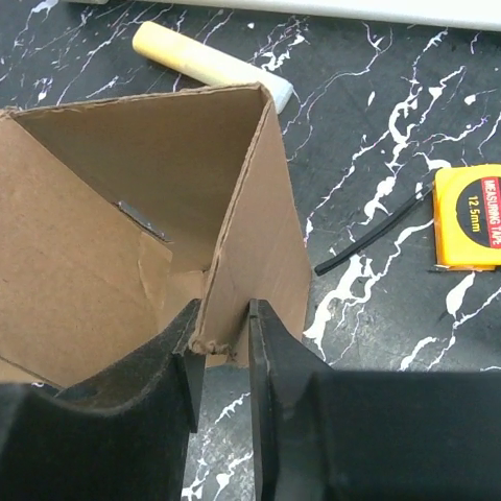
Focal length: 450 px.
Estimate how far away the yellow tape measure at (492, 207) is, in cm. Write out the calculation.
Physical size ≈ 5.6 cm
Edges: (491, 164), (495, 266)
Apparent size = √((495 − 491)² + (266 − 164)²) = 102 px
Depth = focal length × physical size ÷ apparent size = 450 × 5.6 ÷ 102 = 24.7 cm
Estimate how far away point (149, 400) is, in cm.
7.1
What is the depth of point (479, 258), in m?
0.237
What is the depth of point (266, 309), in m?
0.131
